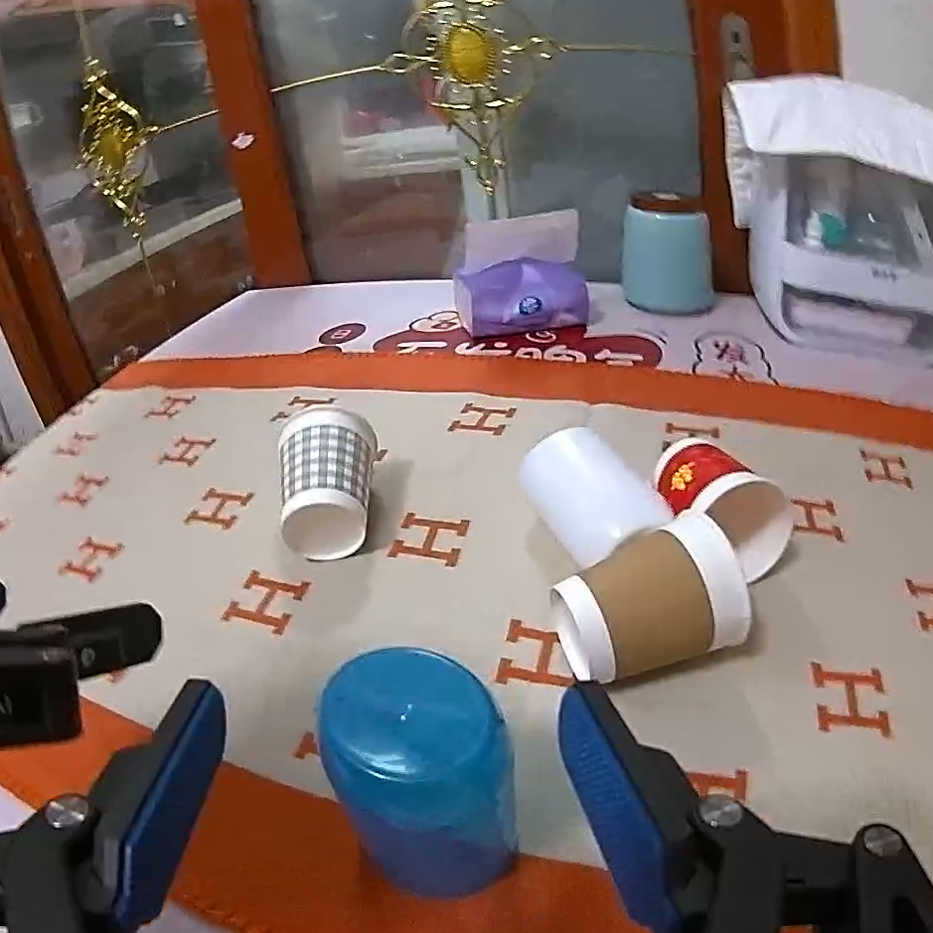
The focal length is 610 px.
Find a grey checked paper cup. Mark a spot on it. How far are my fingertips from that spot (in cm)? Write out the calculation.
Where the fingertips would meet: at (396, 695), depth ≈ 12.9 cm
Grey checked paper cup: at (326, 448), depth ≈ 38.2 cm
Ahead = object depth - fingertip depth = 38.2 - 12.9 = 25.3 cm
Right of the fingertips ≈ -4.2 cm
Down from the fingertips ≈ -8.7 cm
Distance = √(ahead² + right² + down²) = √(25.3² + (-4.2)² + (-8.7)²) = 27.1 cm
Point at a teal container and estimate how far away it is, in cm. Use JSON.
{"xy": [663, 236], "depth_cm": 56.6}
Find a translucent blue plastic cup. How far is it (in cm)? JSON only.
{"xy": [414, 744], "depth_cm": 17.2}
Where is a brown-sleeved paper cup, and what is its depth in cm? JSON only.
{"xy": [668, 600], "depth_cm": 25.3}
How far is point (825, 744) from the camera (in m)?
0.227
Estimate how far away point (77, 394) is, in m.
1.335
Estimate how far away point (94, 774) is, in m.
0.286
